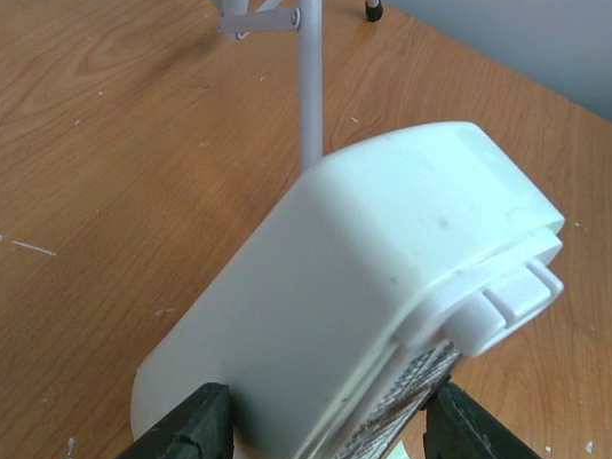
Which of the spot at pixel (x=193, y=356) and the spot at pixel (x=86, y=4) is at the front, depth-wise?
The spot at pixel (x=193, y=356).

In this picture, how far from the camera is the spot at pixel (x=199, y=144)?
0.332 m.

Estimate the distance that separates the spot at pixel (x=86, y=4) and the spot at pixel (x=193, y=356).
0.407 m.

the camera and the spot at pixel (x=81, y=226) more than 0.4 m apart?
Nope.

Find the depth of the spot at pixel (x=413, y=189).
0.064 m.

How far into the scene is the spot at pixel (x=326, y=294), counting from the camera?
0.067 m.

